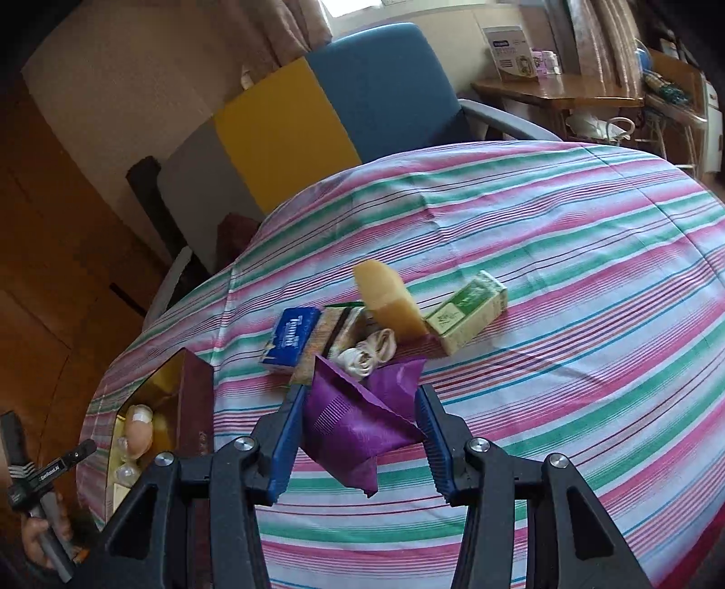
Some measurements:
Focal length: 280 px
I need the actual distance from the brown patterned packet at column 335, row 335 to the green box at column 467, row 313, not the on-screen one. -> 118 millimetres
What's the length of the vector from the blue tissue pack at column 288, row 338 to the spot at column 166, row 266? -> 1525 millimetres
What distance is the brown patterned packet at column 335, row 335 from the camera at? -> 254 millimetres
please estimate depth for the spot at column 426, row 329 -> 239 millimetres
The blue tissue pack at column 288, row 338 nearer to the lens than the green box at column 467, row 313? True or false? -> False
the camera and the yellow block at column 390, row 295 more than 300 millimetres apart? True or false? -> False
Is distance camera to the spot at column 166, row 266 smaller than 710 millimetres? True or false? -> False
